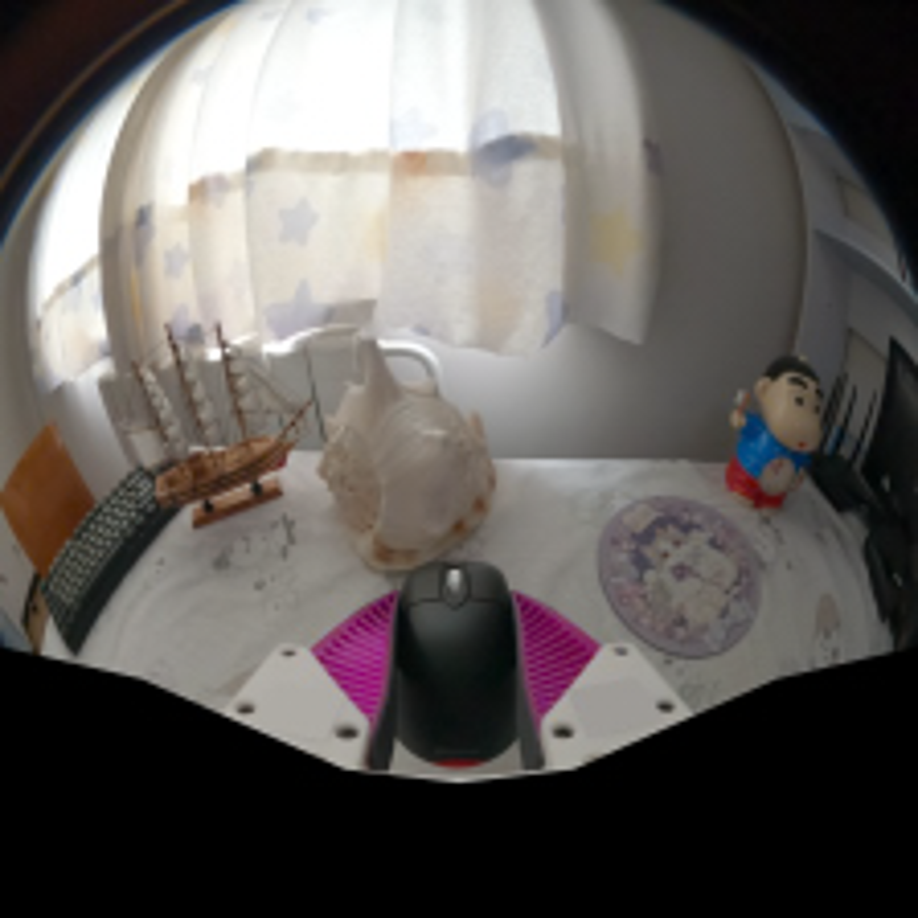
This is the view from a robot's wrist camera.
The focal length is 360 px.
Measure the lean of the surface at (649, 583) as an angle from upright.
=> 89°
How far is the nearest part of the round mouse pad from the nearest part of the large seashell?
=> 13 cm
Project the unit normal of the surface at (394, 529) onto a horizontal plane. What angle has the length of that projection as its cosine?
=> 12°
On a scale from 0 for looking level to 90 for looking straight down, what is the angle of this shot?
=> 37°
